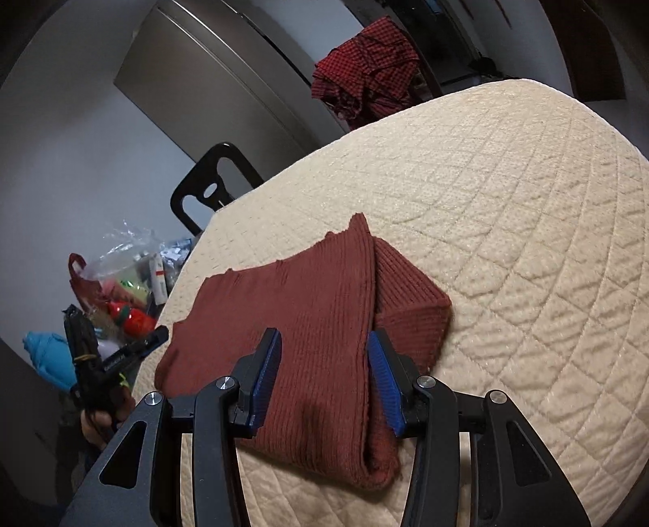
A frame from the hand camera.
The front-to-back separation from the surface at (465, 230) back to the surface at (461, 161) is 0.040 m.
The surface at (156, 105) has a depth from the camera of 0.819 m.
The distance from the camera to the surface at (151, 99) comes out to 0.787 m.
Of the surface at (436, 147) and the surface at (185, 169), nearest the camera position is the surface at (436, 147).
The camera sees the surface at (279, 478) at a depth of 0.119 m.
